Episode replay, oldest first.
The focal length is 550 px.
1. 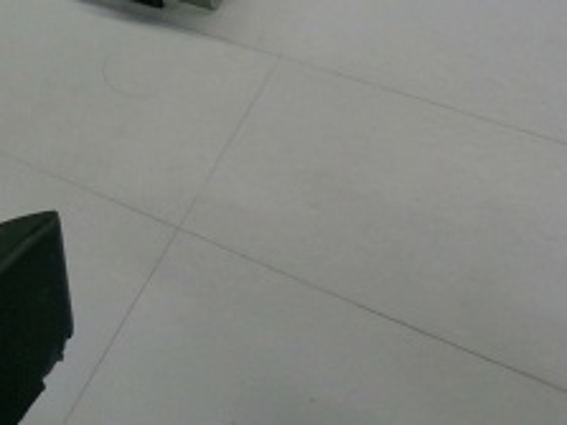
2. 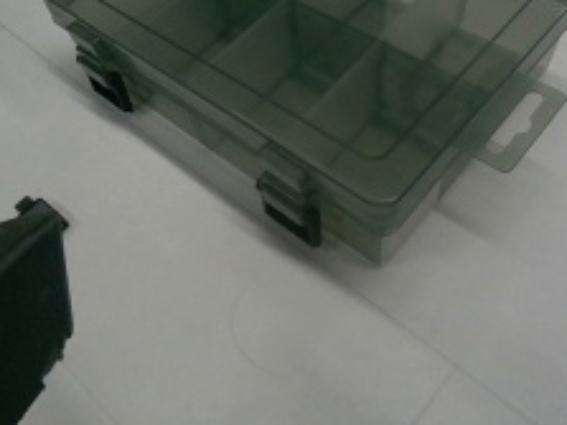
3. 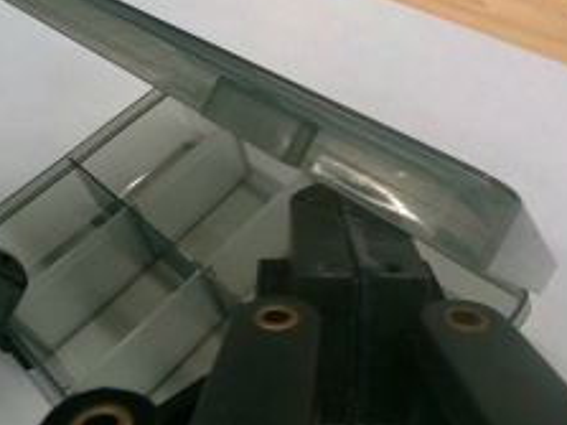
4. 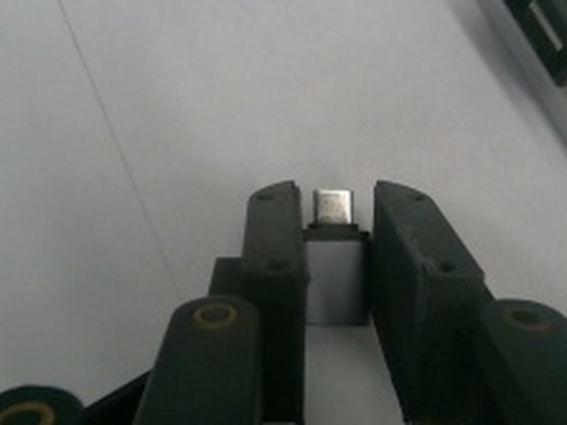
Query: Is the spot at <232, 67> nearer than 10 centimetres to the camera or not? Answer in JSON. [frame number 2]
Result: {"answer": false}
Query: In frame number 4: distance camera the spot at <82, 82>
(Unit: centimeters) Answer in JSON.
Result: {"answer_cm": 13.4}
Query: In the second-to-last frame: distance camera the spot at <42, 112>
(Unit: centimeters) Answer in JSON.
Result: {"answer_cm": 34.3}
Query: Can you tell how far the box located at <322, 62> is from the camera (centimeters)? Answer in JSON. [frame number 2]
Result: {"answer_cm": 25.4}
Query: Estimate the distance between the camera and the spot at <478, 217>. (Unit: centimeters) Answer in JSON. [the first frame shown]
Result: {"answer_cm": 20.7}
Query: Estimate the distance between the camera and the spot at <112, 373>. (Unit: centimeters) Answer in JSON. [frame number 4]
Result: {"answer_cm": 12.1}
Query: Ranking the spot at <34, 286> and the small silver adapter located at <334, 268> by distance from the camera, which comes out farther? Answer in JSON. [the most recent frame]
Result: {"answer": "spot at <34, 286>"}
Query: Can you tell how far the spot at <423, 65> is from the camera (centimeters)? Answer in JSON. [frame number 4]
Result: {"answer_cm": 12.8}
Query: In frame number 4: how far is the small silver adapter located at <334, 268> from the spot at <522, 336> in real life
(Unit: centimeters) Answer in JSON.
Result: {"answer_cm": 3.5}
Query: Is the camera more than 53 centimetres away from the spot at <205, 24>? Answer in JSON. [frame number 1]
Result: {"answer": false}
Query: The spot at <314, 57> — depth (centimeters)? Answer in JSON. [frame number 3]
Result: {"answer_cm": 33.9}
